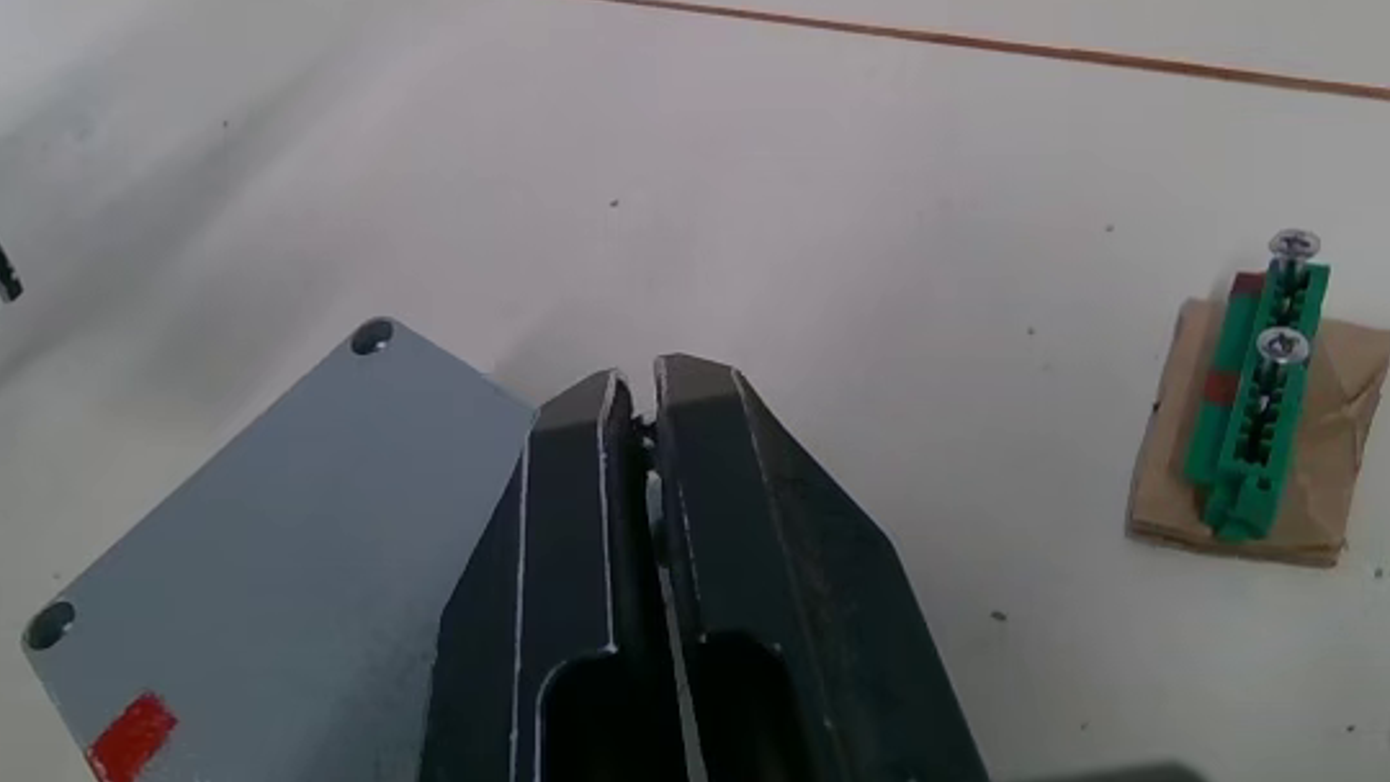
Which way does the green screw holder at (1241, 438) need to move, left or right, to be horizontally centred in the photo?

left

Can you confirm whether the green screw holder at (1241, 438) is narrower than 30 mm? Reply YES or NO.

YES.

